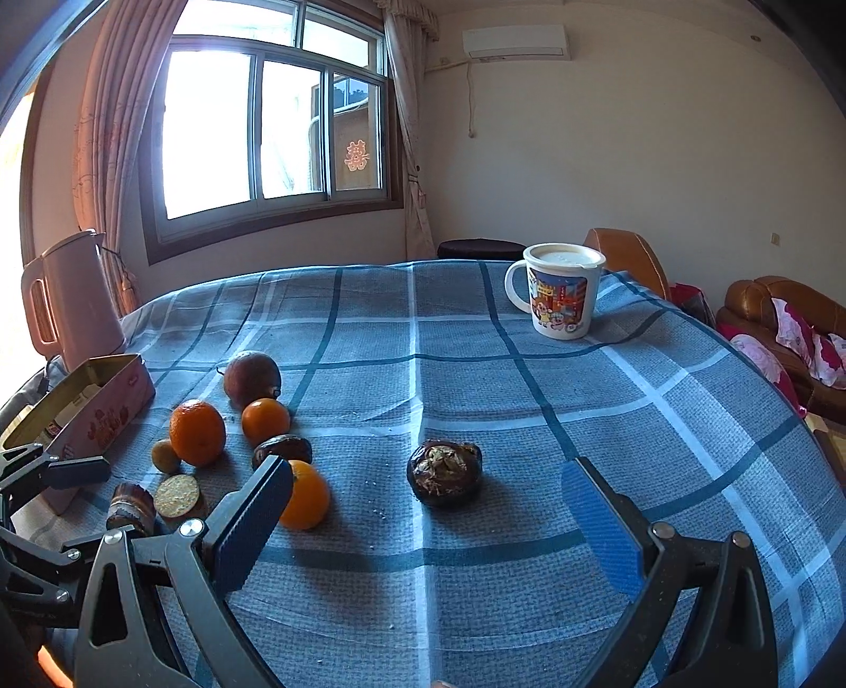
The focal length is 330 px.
Would the dark wrinkled round fruit at pixel (442,471) overhang the gripper more than the mug does?
no

If a sorter got both items wrong, which would it have put in the 'small' bin: the mug or the dark wrinkled round fruit at pixel (442,471)?
the mug

Moving at the same steady speed straight from the camera, which could the gripper reach first, the mug or the dark wrinkled round fruit at pixel (442,471)?
the dark wrinkled round fruit

Turn the image upside down: which of the mug or the dark wrinkled round fruit at pixel (442,471) would now appear lower?
the mug

